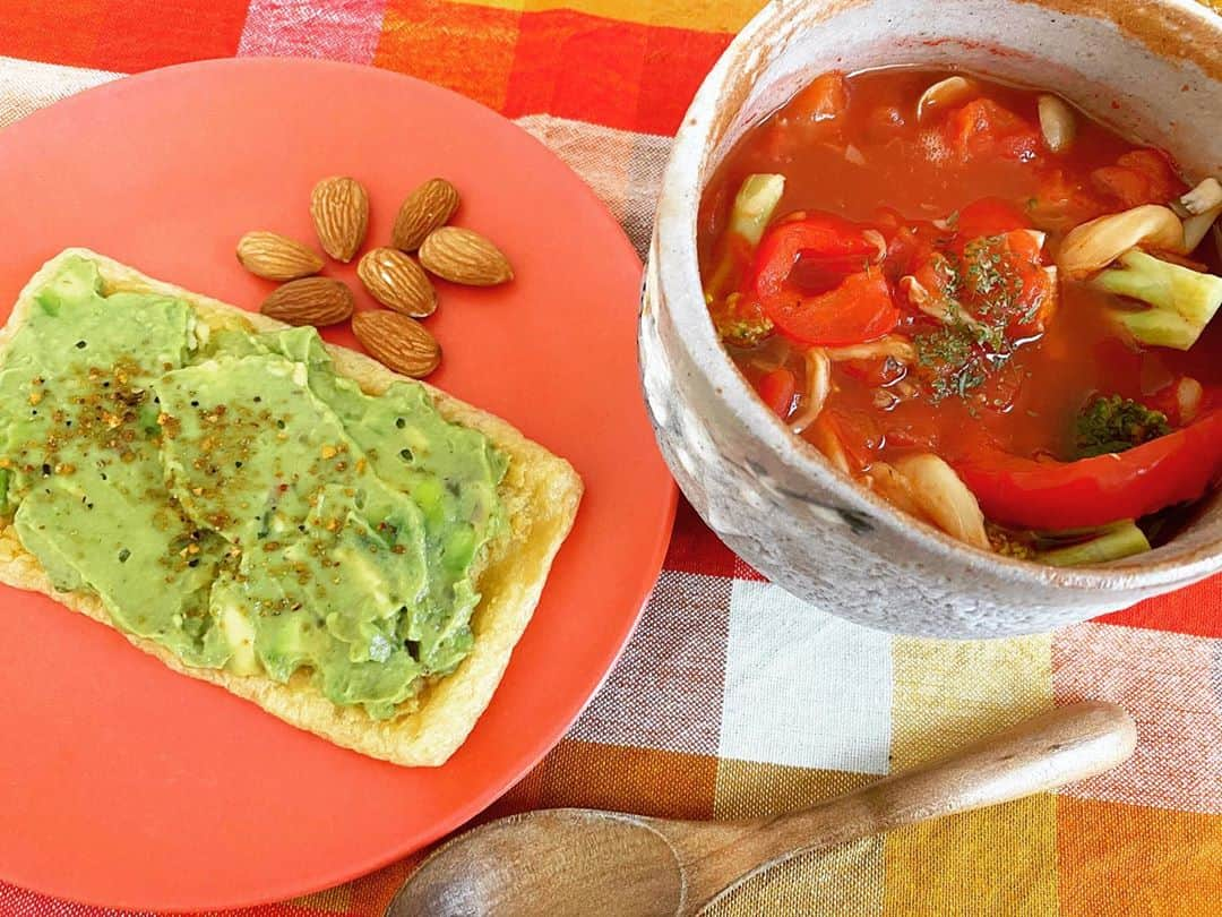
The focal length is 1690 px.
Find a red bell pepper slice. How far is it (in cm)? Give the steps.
Location: (834, 276)
Edge pixels: (764, 238), (889, 331)
Size in the image = √((889 − 764)² + (331 − 238)²) = 156 px
Physical size ≈ 2.7 cm
Depth = focal length × physical size / size in the image = 1690 × 2.7 / 156 = 29.2 cm
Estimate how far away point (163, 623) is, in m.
0.332
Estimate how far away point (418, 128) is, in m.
0.382
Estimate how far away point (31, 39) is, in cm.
41.5
